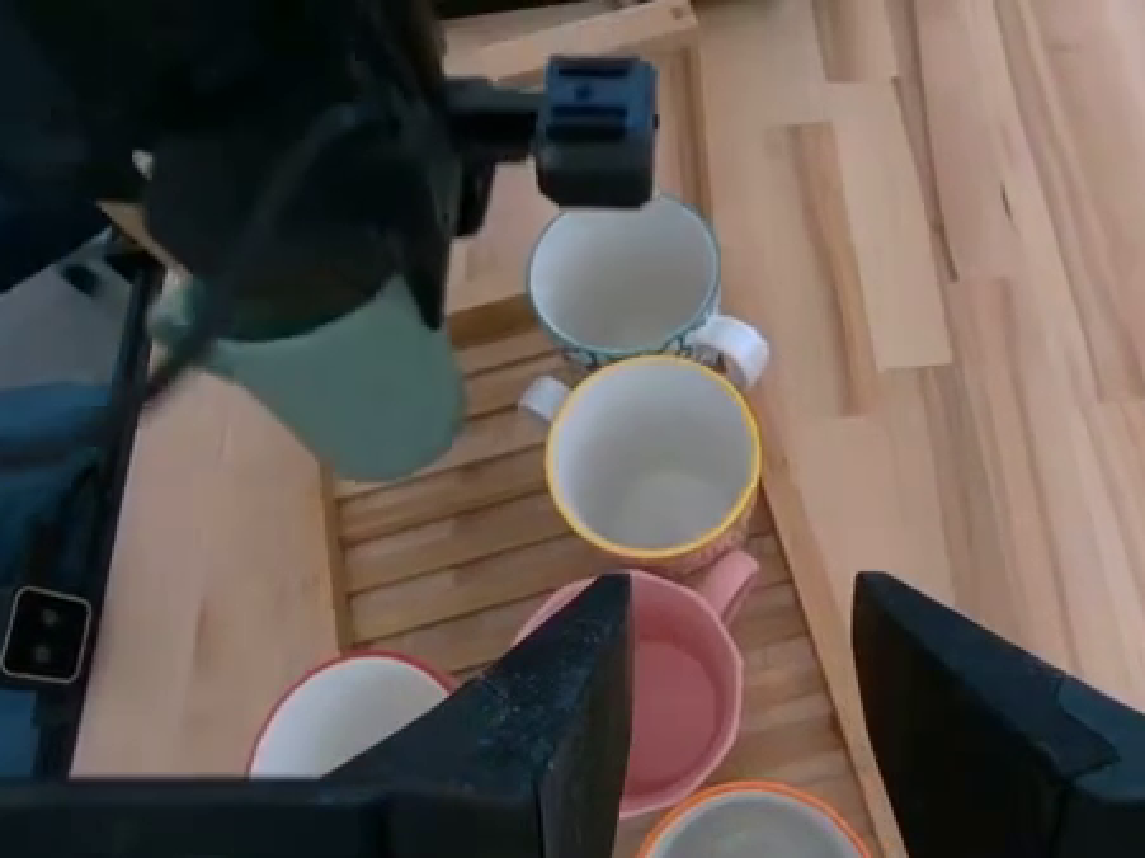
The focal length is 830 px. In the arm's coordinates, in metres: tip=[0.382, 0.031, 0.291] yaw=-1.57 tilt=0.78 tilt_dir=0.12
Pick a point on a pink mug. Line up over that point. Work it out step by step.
Pink mug: pixel (671, 696)
Where the gripper would land: (770, 760)
Offset right in the image: about -0.046 m
Offset up in the image: about 0.027 m
Image right, in the arm's axes = (cos(yaw), sin(yaw)) = (cos(-1.57), sin(-1.57)) = (0.001, -1.000)
Image up, in the arm's axes = (-sin(yaw), cos(yaw)) = (1.000, 0.001)
Move = offset right * image right + offset up * image up = -0.046 * (0.001, -1.000) + 0.027 * (1.000, 0.001) = (0.027, 0.046) m
Goal = tip + move = (0.382, 0.031) + (0.027, 0.046) = (0.409, 0.077) m
Length of the move = sqrt(0.027^2 + 0.046^2) = 0.053 m
Lined up before the move (within 0.02 m)? 0.053 >= 0.02, so no
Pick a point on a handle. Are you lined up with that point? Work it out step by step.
Handle: pixel (727, 333)
Where the gripper would land: (770, 760)
Offset right in the image: about -0.012 m
Offset up in the image: about 0.165 m
Image right, in the arm's axes = (cos(yaw), sin(yaw)) = (cos(-1.57), sin(-1.57)) = (0.001, -1.000)
Image up, in the arm's axes = (-sin(yaw), cos(yaw)) = (1.000, 0.001)
Move = offset right * image right + offset up * image up = -0.012 * (0.001, -1.000) + 0.165 * (1.000, 0.001) = (0.165, 0.012) m
Goal = tip + move = (0.382, 0.031) + (0.165, 0.012) = (0.547, 0.043) m
Length of the move = sqrt(0.165^2 + 0.012^2) = 0.165 m
Lined up (within 0.02 m)? 0.165 >= 0.02, so no
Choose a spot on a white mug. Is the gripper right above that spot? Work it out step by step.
White mug: pixel (361, 696)
Where the gripper would land: (770, 760)
Offset right in the image: about -0.152 m
Offset up in the image: about 0.015 m
Image right, in the arm's axes = (cos(yaw), sin(yaw)) = (cos(-1.57), sin(-1.57)) = (0.001, -1.000)
Image up, in the arm's axes = (-sin(yaw), cos(yaw)) = (1.000, 0.001)
Move = offset right * image right + offset up * image up = -0.152 * (0.001, -1.000) + 0.015 * (1.000, 0.001) = (0.015, 0.152) m
Goal = tip + move = (0.382, 0.031) + (0.015, 0.152) = (0.397, 0.183) m
Length of the move = sqrt(0.015^2 + 0.152^2) = 0.153 m
Lined up (within 0.02 m)? 0.153 >= 0.02, so no
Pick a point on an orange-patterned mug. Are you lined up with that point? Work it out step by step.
Orange-patterned mug: pixel (656, 458)
Where the gripper would land: (770, 760)
Offset right in the image: about -0.051 m
Offset up in the image: about 0.137 m
Image right, in the arm's axes = (cos(yaw), sin(yaw)) = (cos(-1.57), sin(-1.57)) = (0.001, -1.000)
Image up, in the arm's axes = (-sin(yaw), cos(yaw)) = (1.000, 0.001)
Move = offset right * image right + offset up * image up = -0.051 * (0.001, -1.000) + 0.137 * (1.000, 0.001) = (0.137, 0.051) m
Goal = tip + move = (0.382, 0.031) + (0.137, 0.051) = (0.519, 0.082) m
Length of the move = sqrt(0.137^2 + 0.051^2) = 0.146 m
Lined up (within 0.02 m)? 0.146 >= 0.02, so no
